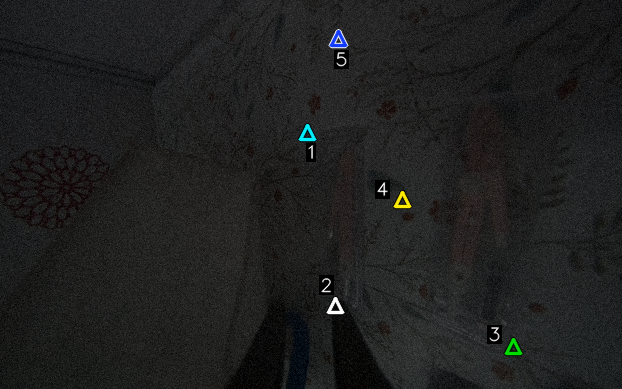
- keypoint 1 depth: 9 inches
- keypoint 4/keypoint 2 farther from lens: Keypoint 4
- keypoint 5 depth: 8 inches
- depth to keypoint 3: 5 inches
